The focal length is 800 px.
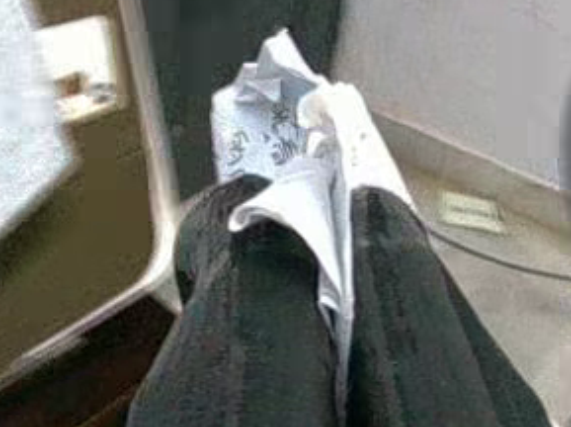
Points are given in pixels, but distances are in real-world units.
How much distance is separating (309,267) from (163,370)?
16 mm

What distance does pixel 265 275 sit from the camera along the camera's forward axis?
0.231 ft

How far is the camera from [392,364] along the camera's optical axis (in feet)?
0.21

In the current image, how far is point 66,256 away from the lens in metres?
0.44

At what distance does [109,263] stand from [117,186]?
4.6cm

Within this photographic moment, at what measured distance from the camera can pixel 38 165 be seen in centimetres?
35.9

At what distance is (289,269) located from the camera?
0.235 feet

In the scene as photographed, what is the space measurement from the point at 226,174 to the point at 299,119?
1.4cm

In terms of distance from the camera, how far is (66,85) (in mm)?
418

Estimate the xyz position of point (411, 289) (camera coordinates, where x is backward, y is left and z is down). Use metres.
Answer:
(-0.072, -0.011, 0.007)

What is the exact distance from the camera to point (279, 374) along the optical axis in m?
0.06

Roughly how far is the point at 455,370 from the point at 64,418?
50.0cm

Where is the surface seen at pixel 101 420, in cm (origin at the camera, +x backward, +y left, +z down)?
(-53.7, 12.4, 13.8)

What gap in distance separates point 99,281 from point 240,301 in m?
0.41

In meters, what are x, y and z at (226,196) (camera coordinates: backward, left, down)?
(-0.095, 0.007, -0.002)

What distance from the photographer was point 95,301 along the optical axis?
467mm

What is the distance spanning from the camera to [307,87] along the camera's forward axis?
0.11m

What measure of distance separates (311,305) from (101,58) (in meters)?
0.39
